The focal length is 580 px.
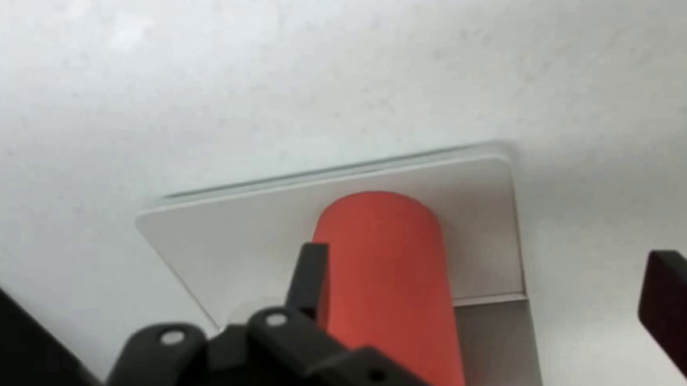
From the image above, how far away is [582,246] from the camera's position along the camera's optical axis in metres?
0.295

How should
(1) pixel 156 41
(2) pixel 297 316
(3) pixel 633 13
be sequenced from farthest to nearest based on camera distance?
(1) pixel 156 41
(3) pixel 633 13
(2) pixel 297 316

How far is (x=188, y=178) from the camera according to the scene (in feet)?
0.960

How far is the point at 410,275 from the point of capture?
0.742ft

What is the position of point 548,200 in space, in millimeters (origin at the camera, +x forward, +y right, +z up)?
(276, 99, -3)

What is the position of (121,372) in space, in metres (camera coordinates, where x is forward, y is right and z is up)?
(0.100, -0.037, -0.030)

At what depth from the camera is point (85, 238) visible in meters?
0.333

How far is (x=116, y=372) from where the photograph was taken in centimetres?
10.0

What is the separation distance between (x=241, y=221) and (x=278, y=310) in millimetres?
166

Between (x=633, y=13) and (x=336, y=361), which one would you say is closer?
(x=336, y=361)

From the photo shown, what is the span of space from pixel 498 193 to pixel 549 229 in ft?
0.186

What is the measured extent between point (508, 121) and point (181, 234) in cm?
16.3

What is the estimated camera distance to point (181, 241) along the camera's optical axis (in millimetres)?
291

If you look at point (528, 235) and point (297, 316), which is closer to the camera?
point (297, 316)

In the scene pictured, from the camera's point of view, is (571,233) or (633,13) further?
(571,233)

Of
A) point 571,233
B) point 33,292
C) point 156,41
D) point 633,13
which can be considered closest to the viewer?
point 633,13

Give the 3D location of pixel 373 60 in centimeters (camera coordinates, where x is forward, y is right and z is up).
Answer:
(23.7, 1.2, 5.4)

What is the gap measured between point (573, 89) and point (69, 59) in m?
0.211

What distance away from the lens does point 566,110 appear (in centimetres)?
24.2

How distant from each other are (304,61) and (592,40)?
114 mm

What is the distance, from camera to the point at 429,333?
21.0cm

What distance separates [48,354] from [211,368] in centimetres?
34.9

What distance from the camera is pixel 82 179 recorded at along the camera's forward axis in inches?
11.84
